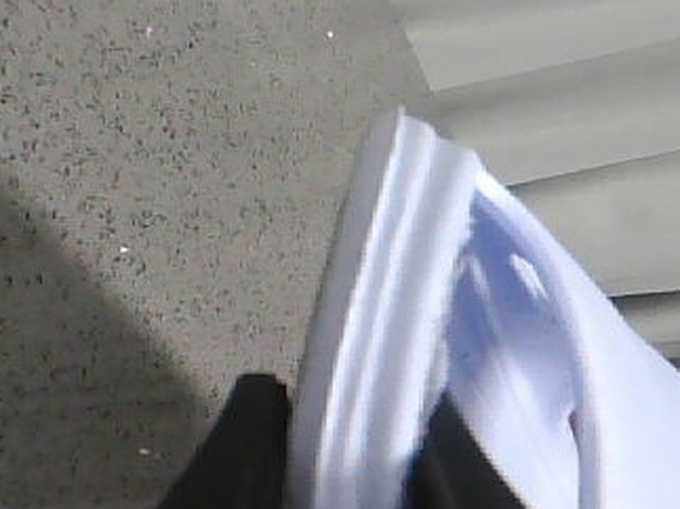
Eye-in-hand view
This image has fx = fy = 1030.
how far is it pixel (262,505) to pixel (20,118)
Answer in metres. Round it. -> I'd say 0.22 m.
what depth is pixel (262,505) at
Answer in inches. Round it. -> About 3 in.
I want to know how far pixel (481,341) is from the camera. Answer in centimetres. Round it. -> Close to 16 cm.
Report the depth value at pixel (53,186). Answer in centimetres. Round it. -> Its depth is about 30 cm.
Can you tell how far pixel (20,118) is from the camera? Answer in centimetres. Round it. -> I'd estimate 29 cm.
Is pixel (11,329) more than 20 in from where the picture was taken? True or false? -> False
